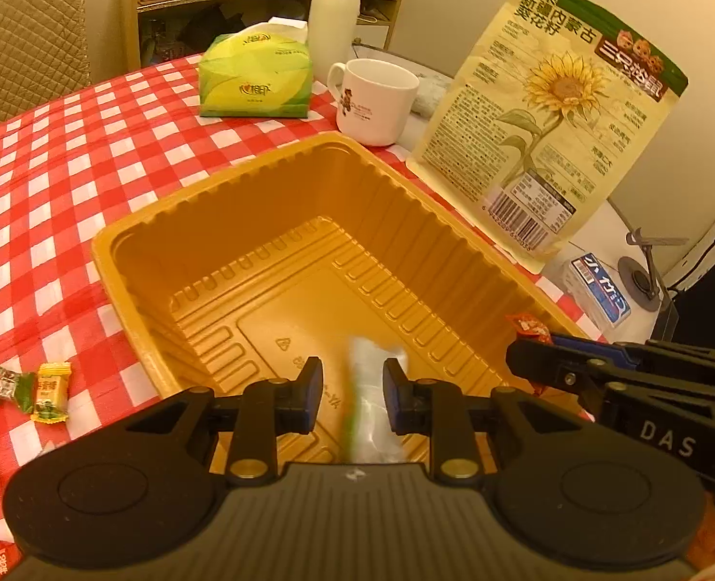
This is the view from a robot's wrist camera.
Input: What's the spatial distance between the orange tray located at column 122, row 242 and point column 80, row 360?
Output: 9 cm
Input: In terms of depth, which comes first from the camera: point column 80, row 360 or point column 218, row 111?
Output: point column 80, row 360
Input: Estimate the distance between the camera and the orange tray located at column 122, row 242.
Output: 19 cm
Input: How far does the camera sit from point column 121, row 48?
Output: 84 cm
Input: Depth reading at point column 387, row 352?
Output: 23 cm
